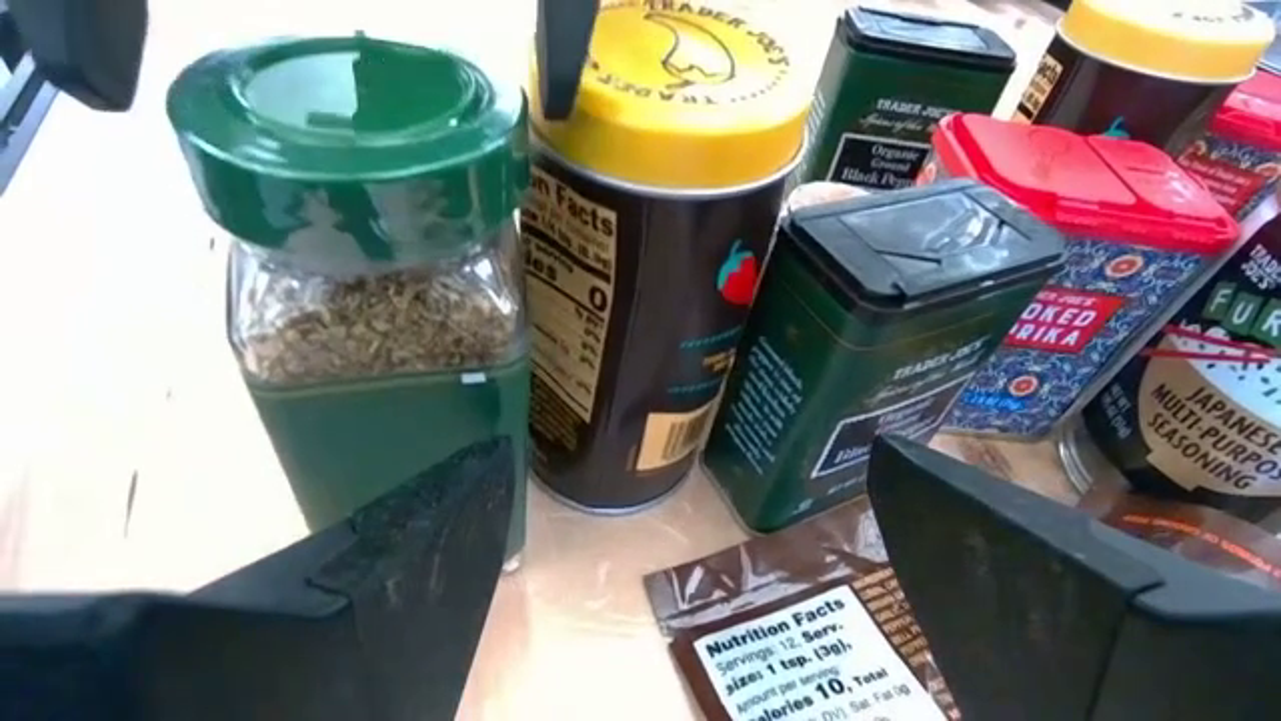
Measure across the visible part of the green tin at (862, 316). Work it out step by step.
True size ≈ 9.2 cm
Edges: (725, 489), (971, 181)
Apparent size = √((971 − 725)² + (489 − 181)²) = 394 px
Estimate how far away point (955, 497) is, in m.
0.084
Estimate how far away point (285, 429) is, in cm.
9.9
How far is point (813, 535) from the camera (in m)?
0.164
